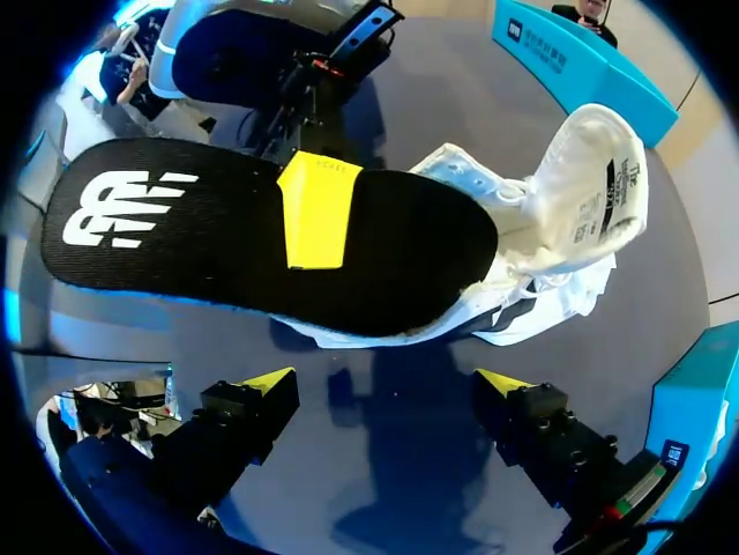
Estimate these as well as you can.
Input: What's the depth of the point at [390, 198] in this frame? Reply in plain English.
Output: Depth: 0.086 meters.
Input: I need to know which is nearer the camera, the point at [500, 89] or the point at [243, 235]. Reply in plain English.
Output: The point at [243, 235], by the look of it.
Input: Estimate, in the real 3D scene, the distance from the point at [303, 385] to the insole @ [255, 243]. Reply in plain English.
Output: roughly 0.176 meters
Input: Give me the depth of the insole @ [255, 243]. Reply in plain English.
Output: It's about 0.069 meters away.
Input: Estimate depth: the point at [303, 385]. Reply in plain English.
Output: Close to 0.204 meters.
Input: In terms of depth, which comes first from the camera: the point at [468, 450] or the point at [501, 398]? Reply in plain English.
Output: That would be the point at [501, 398].
